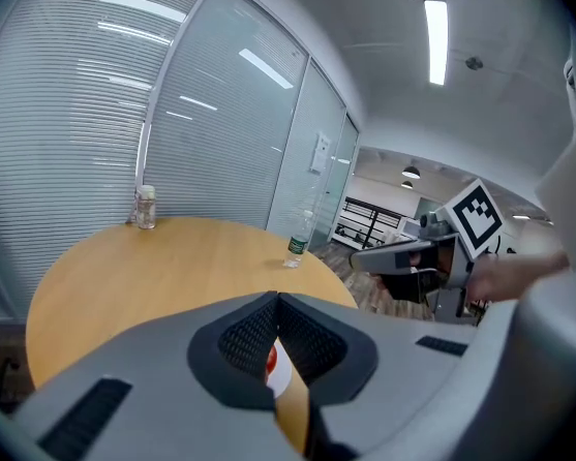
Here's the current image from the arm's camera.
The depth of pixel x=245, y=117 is 88 centimetres.
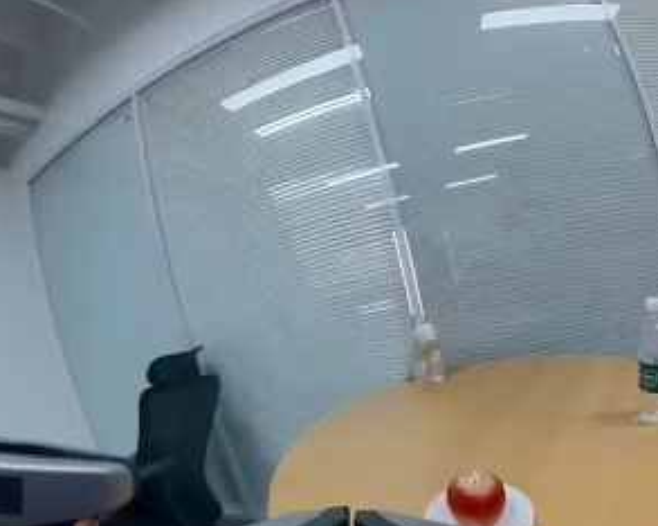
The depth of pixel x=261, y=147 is 142 centimetres.
